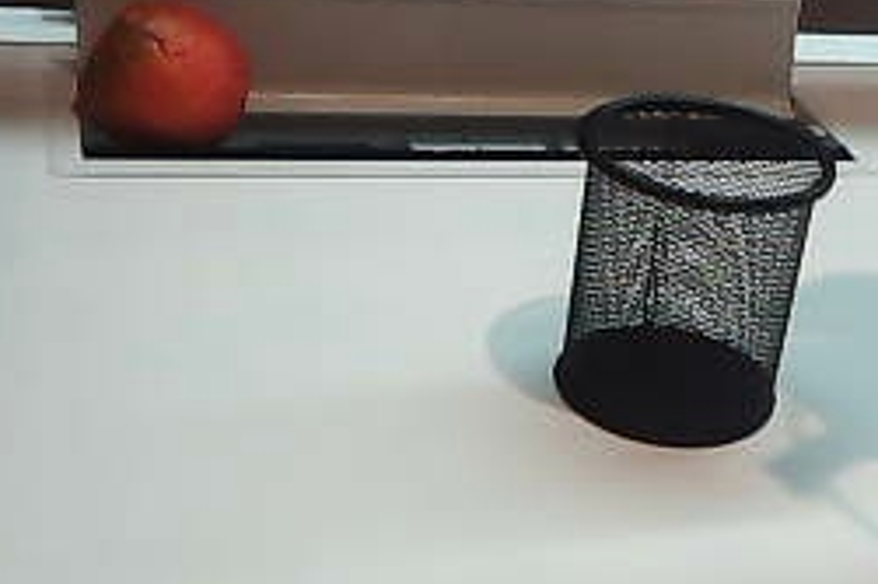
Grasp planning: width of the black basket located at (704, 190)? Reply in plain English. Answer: roughly 7.9 cm
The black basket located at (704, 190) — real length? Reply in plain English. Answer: It comes to about 12.3 cm.
